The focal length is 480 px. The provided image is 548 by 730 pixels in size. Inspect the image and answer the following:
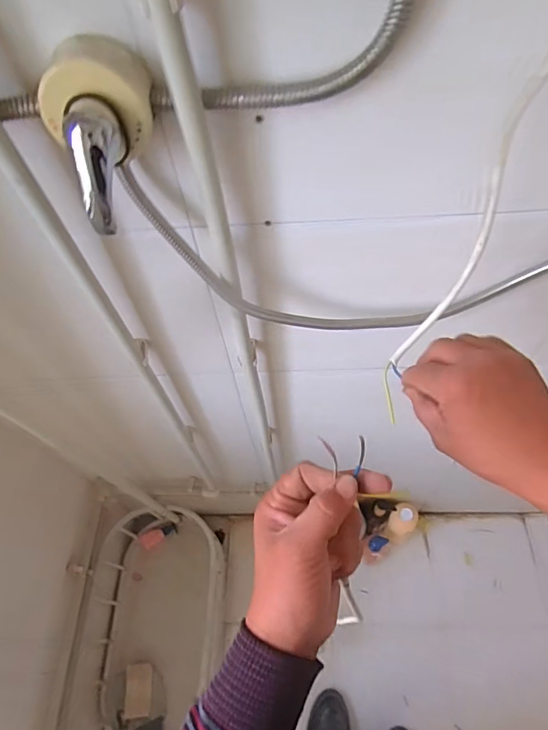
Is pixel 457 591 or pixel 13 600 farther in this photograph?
pixel 457 591

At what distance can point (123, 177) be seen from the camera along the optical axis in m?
0.419

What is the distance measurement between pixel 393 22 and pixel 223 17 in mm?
116

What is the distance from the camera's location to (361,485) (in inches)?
13.79

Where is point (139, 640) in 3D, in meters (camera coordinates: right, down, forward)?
(-0.372, 0.764, 1.317)

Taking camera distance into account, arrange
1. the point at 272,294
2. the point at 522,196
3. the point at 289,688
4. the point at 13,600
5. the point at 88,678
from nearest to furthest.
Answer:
the point at 289,688, the point at 522,196, the point at 272,294, the point at 13,600, the point at 88,678

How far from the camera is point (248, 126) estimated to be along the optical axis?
15.58 inches

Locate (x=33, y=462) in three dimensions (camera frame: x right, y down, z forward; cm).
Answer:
(-52.3, 21.2, 103.3)

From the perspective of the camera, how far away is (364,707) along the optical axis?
1.234 metres

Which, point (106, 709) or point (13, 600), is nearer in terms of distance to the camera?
point (13, 600)

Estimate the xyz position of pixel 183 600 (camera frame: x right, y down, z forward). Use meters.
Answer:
(-0.266, 0.689, 1.391)

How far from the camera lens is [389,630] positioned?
132.3 cm

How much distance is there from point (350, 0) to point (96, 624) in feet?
4.616

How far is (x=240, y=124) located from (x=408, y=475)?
1.191 metres

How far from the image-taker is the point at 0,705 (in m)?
0.889

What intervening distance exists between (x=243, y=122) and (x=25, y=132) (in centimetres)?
17.7

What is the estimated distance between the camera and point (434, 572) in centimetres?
137.9

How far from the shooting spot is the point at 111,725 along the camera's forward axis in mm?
1202

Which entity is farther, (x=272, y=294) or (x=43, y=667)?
(x=43, y=667)

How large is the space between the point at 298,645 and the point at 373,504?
1013 mm

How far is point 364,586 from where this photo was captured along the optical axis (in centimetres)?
137.7

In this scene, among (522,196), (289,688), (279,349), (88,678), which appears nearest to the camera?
(289,688)

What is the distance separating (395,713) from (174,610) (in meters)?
0.650
